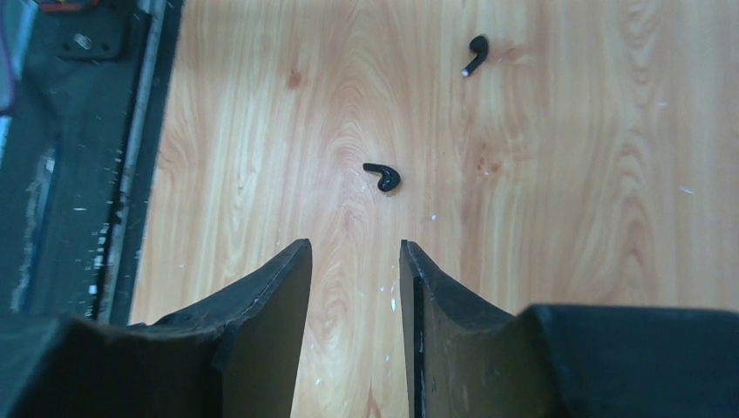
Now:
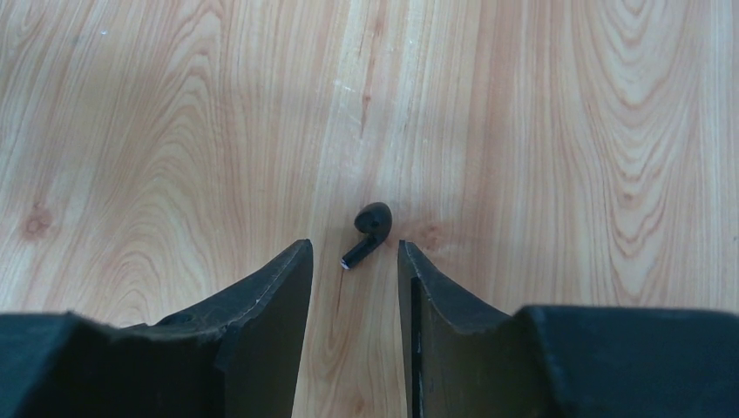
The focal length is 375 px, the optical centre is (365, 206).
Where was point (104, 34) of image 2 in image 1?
out of view
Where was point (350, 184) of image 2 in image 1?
[461, 34]
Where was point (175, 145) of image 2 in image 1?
[361, 30]
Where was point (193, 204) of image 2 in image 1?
[376, 57]
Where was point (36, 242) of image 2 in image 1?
[296, 89]
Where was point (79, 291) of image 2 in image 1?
[322, 109]
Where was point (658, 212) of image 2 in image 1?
[653, 19]
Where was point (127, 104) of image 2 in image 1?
[331, 14]
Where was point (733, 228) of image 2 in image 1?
[705, 19]
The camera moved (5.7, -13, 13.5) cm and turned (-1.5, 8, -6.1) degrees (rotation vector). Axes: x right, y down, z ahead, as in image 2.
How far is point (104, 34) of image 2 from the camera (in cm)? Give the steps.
Match in image 1: out of view, so can't triangulate
Depth ≈ 17.9 cm
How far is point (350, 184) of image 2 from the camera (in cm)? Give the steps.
Match in image 1: (461, 34)
Lens distortion: small
With the camera's turn undone = (461, 34) rotated by (1.5, -8, 6.1) degrees = (425, 35)
Shift in y = 35 − 184 = -149 px
Pixels from centre = 35 − 206 = -171 px
Depth = (focal length × move down − pixels from centre × move ahead) / shift = (375 × (-13) − (-171) × 13.5) / (-149) = (-4875 − (-2308.5)) / (-149) = -2566.5 / (-149) = 17.2 cm
